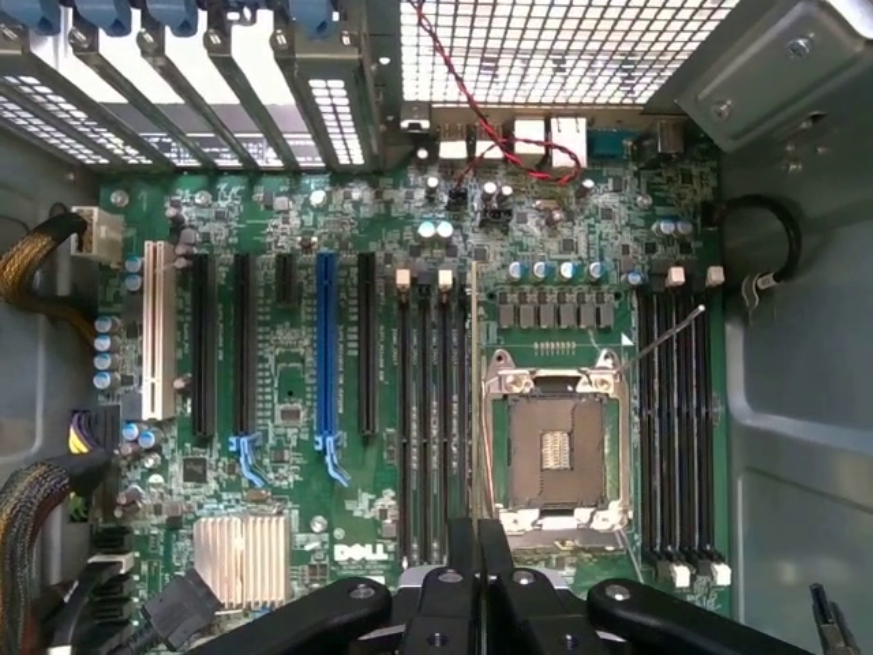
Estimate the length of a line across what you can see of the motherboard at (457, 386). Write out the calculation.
Real size ≈ 32.1 cm
Edges: (100, 398), (722, 378)
Size in the image = sqrt((722 - 100)^2 + (398 - 378)^2) = 622 px
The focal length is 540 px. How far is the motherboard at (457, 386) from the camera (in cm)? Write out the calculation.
Distance from the camera = focal length * real size / size in the image = 540 * 32.1 / 622 = 27.9 cm
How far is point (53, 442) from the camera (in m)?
0.245
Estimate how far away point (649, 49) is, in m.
0.196
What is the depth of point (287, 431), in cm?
27.2
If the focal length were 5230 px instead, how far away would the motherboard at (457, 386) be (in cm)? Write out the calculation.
Distance from the camera = focal length * real size / size in the image = 5230 * 32.1 / 622 = 269.9 cm
